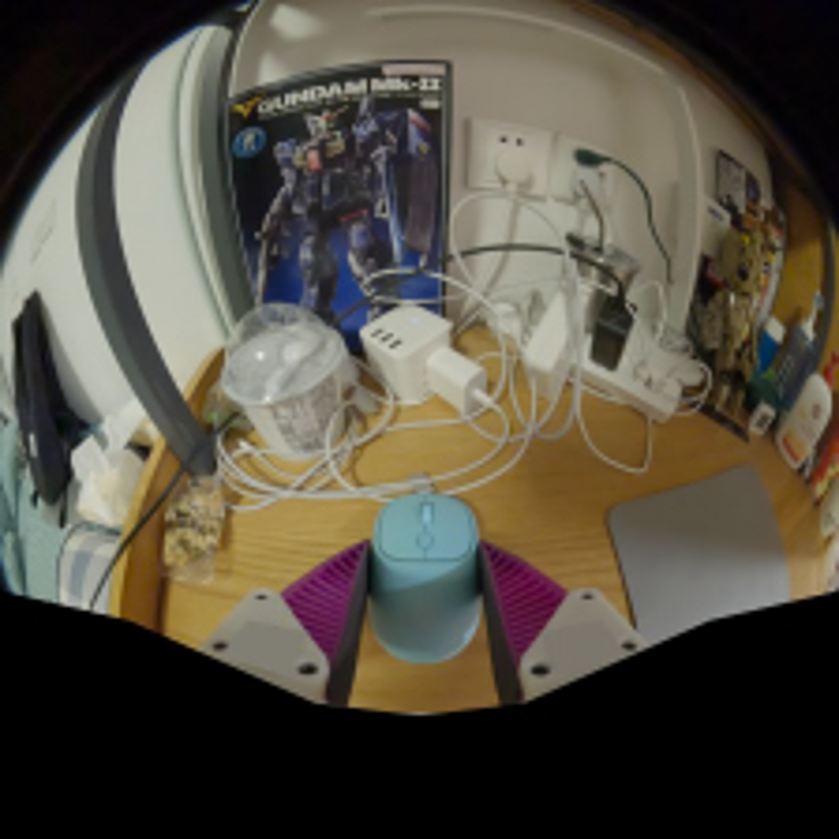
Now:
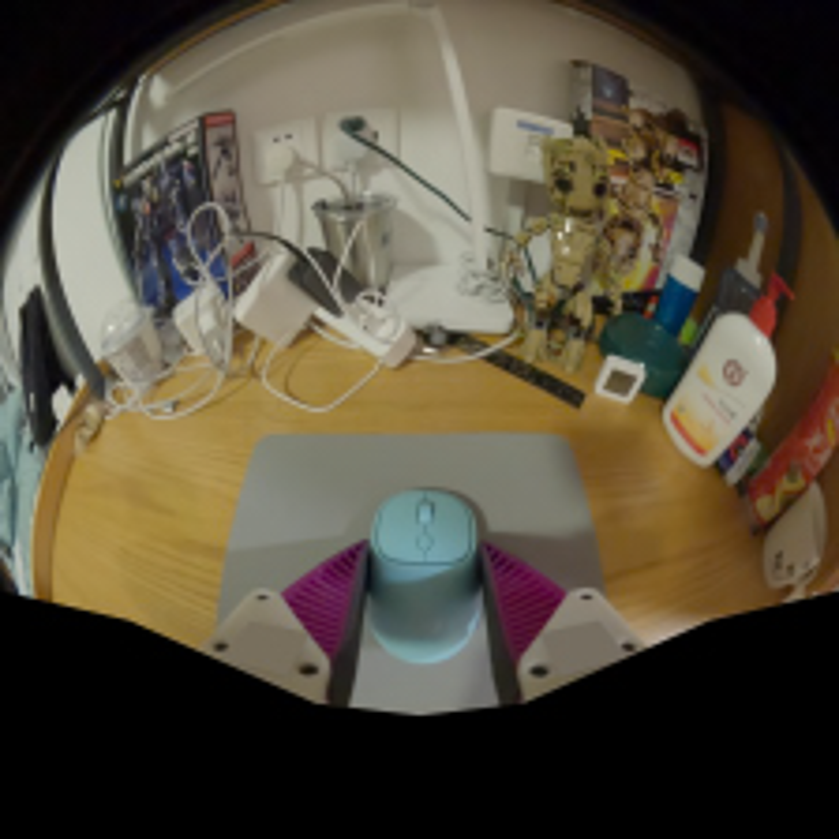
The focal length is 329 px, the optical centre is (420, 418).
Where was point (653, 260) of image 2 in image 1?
[753, 318]
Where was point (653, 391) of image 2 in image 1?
[768, 422]
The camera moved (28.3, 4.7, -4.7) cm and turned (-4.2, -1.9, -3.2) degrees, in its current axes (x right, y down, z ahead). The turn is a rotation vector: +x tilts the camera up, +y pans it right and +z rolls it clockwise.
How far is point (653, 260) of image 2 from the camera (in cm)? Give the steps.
Match in image 1: (753, 318)
Lens distortion: too large to triangulate
Depth by eye: about 30.2 cm
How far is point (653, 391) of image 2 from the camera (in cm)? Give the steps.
Match in image 1: (768, 422)
Lens distortion: too large to triangulate
Depth by eye: about 28.3 cm
